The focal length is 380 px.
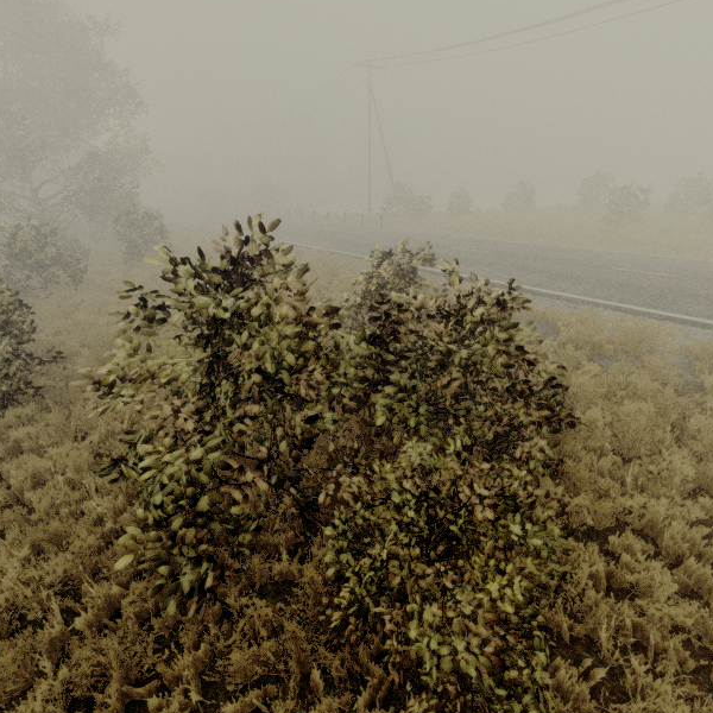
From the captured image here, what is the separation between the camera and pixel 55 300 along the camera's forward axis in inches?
585

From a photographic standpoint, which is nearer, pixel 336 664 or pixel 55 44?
pixel 336 664

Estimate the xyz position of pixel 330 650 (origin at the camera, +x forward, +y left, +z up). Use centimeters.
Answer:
(372, 26, -293)

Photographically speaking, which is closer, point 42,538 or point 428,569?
point 428,569

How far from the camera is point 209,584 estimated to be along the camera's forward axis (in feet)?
11.5

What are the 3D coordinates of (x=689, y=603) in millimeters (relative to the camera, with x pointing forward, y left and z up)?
(3785, -3349, -2478)

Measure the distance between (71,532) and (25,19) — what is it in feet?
111

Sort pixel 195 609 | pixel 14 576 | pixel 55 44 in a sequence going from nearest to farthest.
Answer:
pixel 195 609 < pixel 14 576 < pixel 55 44

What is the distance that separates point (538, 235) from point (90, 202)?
27.9 metres

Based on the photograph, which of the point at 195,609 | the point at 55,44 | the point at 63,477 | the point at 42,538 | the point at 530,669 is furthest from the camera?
the point at 55,44

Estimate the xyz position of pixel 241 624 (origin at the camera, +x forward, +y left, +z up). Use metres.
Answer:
(3.60, 1.10, -2.57)

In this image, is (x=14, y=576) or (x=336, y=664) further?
(x=14, y=576)

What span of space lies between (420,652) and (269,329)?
290cm

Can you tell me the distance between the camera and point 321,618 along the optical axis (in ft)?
11.1

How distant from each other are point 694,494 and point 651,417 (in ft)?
4.31

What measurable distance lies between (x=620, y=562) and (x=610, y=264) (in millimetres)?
13589

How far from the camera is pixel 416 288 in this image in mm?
8462

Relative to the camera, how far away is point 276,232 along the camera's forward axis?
29879mm

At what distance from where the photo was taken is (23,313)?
7.99 metres

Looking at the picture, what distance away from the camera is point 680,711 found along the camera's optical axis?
2707mm

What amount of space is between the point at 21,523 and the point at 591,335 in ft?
35.9

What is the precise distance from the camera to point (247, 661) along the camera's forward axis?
341 cm

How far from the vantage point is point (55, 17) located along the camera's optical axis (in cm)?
2222
